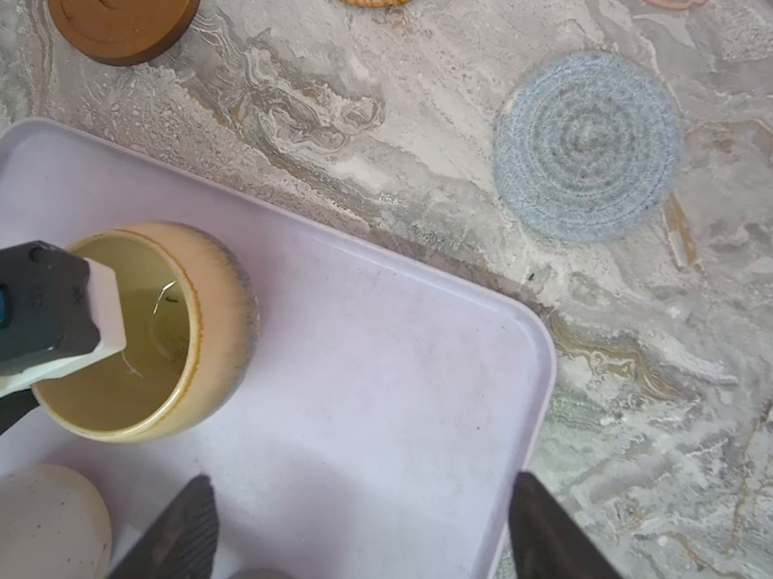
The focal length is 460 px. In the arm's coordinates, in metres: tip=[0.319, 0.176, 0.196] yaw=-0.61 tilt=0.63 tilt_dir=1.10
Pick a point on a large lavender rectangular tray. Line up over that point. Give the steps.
Large lavender rectangular tray: at (373, 379)
Going straight down, the gripper lands at: (388, 386)
Gap right in the picture ≈ -0.008 m
Gap up in the picture ≈ 0.003 m
Picture right, in the arm's axes = (cos(yaw), sin(yaw)) = (cos(-0.61), sin(-0.61)) = (0.820, -0.573)
Picture up, in the arm's axes = (-sin(yaw), cos(yaw)) = (0.573, 0.820)
Move = gap right × picture right + gap up × picture up = -0.008 × (0.820, -0.573) + 0.003 × (0.573, 0.820) = (-0.005, 0.007) m
Goal = tip + move = (0.319, 0.176) + (-0.005, 0.007) = (0.314, 0.183) m
Length of the move = √((-0.005)² + 0.007²) = 0.009 m
Lined up before moving (within 0.02 m)? 0.009 < 0.02, so yes
